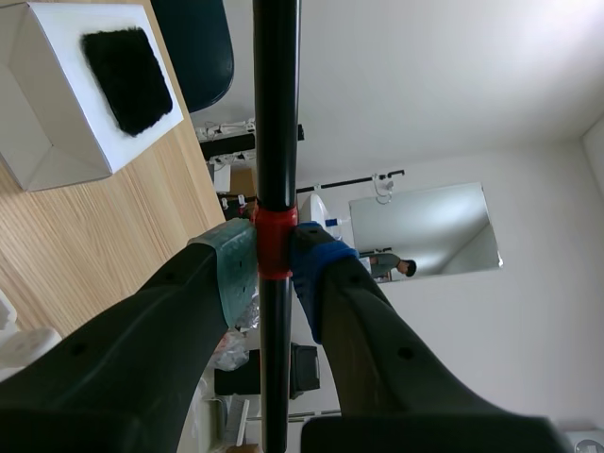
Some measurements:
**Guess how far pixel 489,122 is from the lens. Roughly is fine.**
It's 2.23 meters away.

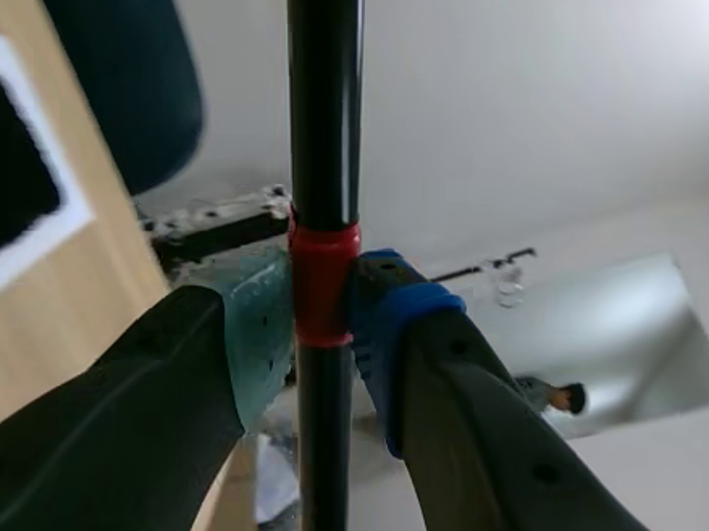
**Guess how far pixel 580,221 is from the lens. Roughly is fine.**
It's 2.61 meters away.

